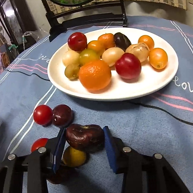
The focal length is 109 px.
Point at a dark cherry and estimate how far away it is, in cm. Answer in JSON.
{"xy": [62, 116], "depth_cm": 13.6}
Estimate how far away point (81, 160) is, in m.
0.101
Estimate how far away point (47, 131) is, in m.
0.152
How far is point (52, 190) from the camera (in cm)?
9.4
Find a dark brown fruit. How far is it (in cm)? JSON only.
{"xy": [85, 136], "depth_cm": 10.0}
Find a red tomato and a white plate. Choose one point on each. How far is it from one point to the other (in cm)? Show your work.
Red tomato: at (42, 115), depth ~ 14.4 cm
White plate: at (148, 90), depth ~ 10.3 cm
Gap across the image ~ 13.1 cm
Depth gap = 14.4 - 10.3 = 4.1 cm
Distance = sqrt(gap across the image**2 + depth gap**2) = sqrt(13.1**2 + 4.1**2) = 13.7 cm
